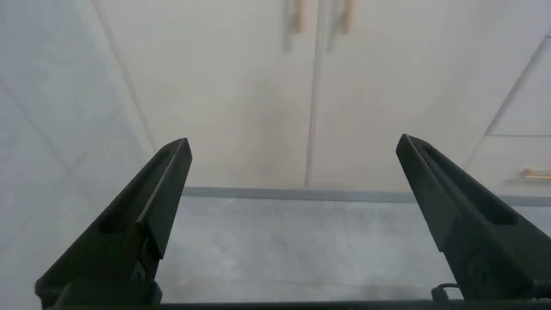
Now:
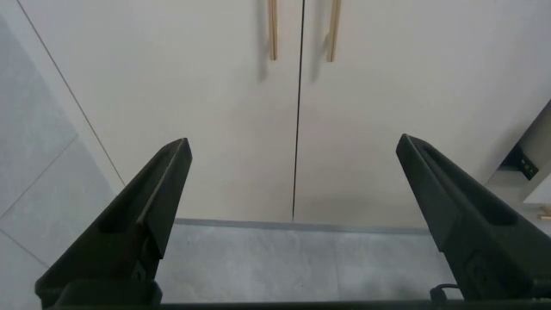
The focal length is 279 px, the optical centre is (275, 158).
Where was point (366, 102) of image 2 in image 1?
[371, 71]
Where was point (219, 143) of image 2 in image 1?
[245, 111]
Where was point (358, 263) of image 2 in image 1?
[364, 226]
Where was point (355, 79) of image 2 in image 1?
[363, 51]
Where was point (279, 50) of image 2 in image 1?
[300, 26]
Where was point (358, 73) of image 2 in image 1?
[365, 45]
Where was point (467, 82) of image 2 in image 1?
[455, 52]
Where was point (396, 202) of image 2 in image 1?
[397, 167]
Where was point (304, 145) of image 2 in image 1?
[318, 112]
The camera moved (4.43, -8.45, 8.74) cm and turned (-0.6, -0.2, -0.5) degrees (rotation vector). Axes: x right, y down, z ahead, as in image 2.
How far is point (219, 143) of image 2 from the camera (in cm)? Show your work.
In image 1: (245, 111)
Lens distortion: small
Without the rotation = (245, 111) rotated by (0.6, 0.2, 0.5) degrees = (246, 108)
Disparity in y = 108 - 143 = -35 px
Pixels from centre = 108 - 158 = -50 px
Depth = (focal length * move down - pixels from centre * move ahead) / disparity = (279 * (-8.45) - (-50) * 8.74) / (-35) = (-2357.55 - (-437)) / (-35) = -1920.55 / (-35) = 54.9 cm
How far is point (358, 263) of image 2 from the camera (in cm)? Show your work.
In image 1: (364, 226)
Lens distortion: small
Without the rotation = (364, 226) rotated by (0.6, 0.2, 0.5) degrees = (364, 224)
Disparity in y = 224 - 263 = -39 px
Pixels from centre = 224 - 158 = 66 px
Depth = (focal length * move down - pixels from centre * move ahead) / disparity = (279 * (-8.45) - 66 * 8.74) / (-39) = (-2357.55 - 576.84) / (-39) = -2934.39 / (-39) = 75.2 cm
